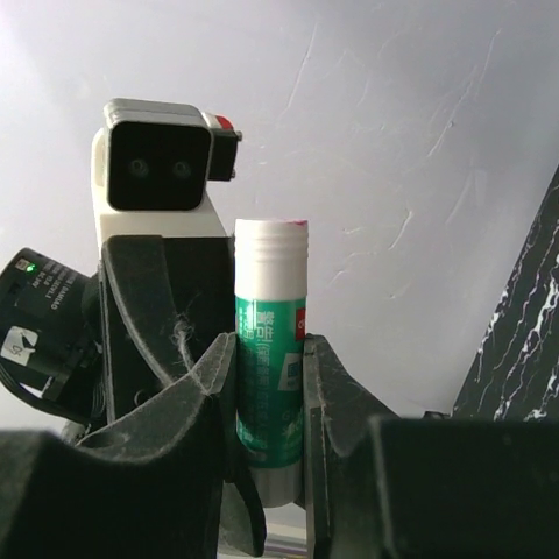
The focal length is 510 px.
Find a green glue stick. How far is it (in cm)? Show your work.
Pixel: (271, 241)
Opposite edges: (271, 221), (271, 507)
Apparent size = 507 − 221 = 286 px
Real size ≈ 7.6 cm
Depth = focal length × real size ÷ apparent size = 510 × 7.6 ÷ 286 = 13.6 cm
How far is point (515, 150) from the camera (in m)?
0.64
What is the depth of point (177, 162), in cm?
21.5
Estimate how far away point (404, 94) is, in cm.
61.4
